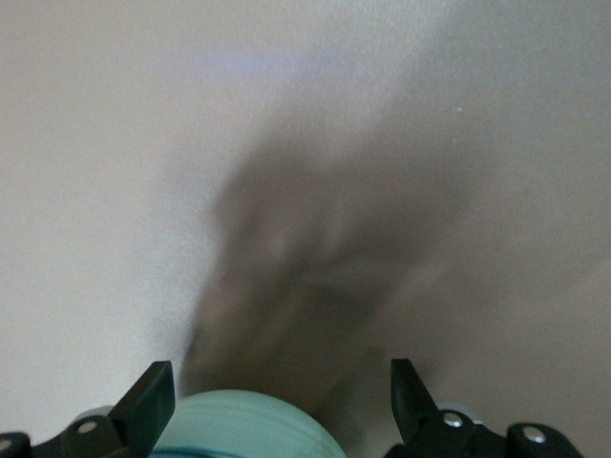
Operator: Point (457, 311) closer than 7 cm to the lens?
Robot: no
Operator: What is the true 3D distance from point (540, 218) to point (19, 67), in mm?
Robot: 213 mm
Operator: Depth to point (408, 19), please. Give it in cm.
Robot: 12.1 cm
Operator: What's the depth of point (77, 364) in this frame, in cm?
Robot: 20.7 cm
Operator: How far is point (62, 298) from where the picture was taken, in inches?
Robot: 7.5 in
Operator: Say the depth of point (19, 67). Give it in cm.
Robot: 14.7 cm
